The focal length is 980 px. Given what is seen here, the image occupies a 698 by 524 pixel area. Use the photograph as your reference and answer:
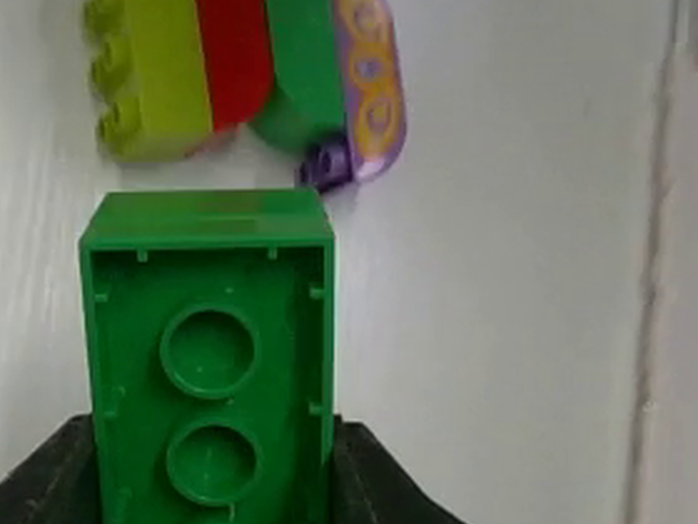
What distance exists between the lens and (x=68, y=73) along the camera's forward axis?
27.1 centimetres

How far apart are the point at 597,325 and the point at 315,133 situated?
0.422ft

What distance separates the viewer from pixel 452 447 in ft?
1.013

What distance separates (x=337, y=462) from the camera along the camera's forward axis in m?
0.125

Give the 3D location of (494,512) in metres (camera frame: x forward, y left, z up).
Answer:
(0.312, -0.046, -0.080)

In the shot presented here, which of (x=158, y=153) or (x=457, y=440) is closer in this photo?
(x=158, y=153)

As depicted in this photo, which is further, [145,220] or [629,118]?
[629,118]

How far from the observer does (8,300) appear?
0.254 meters

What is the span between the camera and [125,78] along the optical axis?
0.254 metres

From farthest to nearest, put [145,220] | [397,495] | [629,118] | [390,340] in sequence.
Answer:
[629,118] → [390,340] → [145,220] → [397,495]

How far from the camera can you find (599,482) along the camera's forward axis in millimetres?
332

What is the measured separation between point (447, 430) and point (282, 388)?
0.612ft

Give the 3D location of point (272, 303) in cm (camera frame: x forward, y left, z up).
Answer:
(12.8, 1.0, -0.6)

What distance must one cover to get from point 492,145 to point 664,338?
0.301 feet

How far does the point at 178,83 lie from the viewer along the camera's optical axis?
253mm

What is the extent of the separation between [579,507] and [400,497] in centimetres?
23.6

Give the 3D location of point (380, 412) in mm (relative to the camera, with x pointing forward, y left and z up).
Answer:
(299, -9, -46)

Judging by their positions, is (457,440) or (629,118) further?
(629,118)

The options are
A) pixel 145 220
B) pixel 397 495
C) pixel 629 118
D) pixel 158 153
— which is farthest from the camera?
pixel 629 118

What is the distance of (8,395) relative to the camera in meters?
0.251

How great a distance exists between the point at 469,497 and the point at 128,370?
0.663 feet

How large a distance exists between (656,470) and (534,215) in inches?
3.82

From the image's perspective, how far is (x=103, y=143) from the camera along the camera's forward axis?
27.2 centimetres
